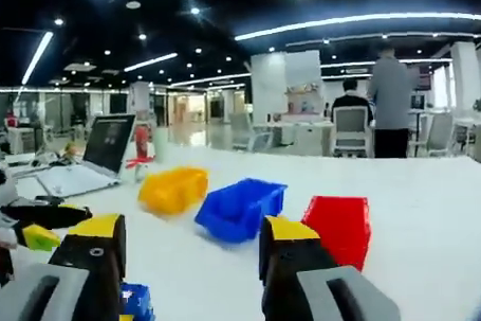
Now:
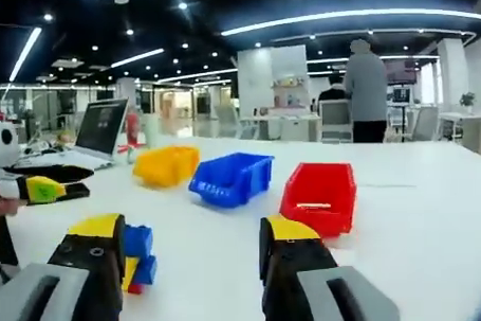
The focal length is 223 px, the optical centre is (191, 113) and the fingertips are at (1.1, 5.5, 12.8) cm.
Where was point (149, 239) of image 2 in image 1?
[146, 297]
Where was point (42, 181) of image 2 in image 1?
[39, 232]
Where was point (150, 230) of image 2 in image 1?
[147, 288]
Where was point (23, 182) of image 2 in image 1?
[20, 231]
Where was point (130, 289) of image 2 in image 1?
out of view
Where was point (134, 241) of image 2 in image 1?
[130, 300]
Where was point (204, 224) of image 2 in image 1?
[209, 260]
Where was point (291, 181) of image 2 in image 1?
[305, 216]
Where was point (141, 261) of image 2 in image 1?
[136, 317]
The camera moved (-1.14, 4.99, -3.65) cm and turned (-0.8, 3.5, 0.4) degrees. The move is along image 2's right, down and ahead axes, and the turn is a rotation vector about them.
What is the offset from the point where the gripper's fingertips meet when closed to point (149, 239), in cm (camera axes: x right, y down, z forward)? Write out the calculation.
In image 1: (146, 297)
Lens distortion: too large to triangulate
Depth by eye ≈ 19.9 cm
Right of the camera ≈ -4.3 cm
Down from the camera ≈ 12.9 cm
Offset = (right, down, depth) - fingertips = (-4.3, 12.9, 19.9) - (1.1, 5.5, 12.8) = (-5.4, 7.4, 7.1) cm
If I closed now, would that point be between the fingertips? no
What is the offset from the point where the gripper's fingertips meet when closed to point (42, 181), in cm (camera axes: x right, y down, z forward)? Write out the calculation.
In image 1: (39, 232)
Lens distortion: too large to triangulate
Depth by eye ≈ 19.3 cm
Right of the camera ≈ -16.0 cm
Down from the camera ≈ 7.3 cm
Offset = (right, down, depth) - fingertips = (-16.0, 7.3, 19.3) - (1.1, 5.5, 12.8) = (-17.1, 1.8, 6.5) cm
If I closed now, would that point be between the fingertips? no
